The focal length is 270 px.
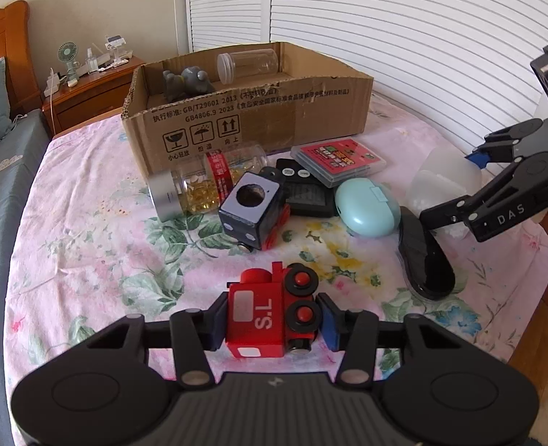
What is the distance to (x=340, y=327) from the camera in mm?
99

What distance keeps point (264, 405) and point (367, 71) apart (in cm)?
65.4

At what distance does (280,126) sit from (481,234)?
7.75 inches

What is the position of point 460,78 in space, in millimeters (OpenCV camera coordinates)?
(344, -274, 360)

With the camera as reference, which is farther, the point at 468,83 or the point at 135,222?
the point at 468,83

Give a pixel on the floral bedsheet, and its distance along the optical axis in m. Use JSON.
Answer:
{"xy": [90, 223], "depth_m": 0.208}

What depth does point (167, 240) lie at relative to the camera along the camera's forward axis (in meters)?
0.20

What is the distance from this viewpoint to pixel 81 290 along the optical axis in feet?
0.54

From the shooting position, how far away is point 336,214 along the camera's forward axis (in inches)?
8.48

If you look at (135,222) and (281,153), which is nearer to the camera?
(135,222)

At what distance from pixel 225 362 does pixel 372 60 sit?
0.62 meters

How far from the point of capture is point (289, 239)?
0.20m

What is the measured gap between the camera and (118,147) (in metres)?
0.29

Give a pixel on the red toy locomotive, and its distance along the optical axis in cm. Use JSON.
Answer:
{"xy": [271, 317], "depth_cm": 12.5}

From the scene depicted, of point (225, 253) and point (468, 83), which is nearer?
point (225, 253)

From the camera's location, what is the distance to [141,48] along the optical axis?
3.603ft

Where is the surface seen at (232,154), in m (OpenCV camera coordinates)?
(-0.031, -0.051, 0.198)

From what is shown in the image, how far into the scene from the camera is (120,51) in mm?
926

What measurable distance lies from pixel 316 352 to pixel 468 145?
504 millimetres
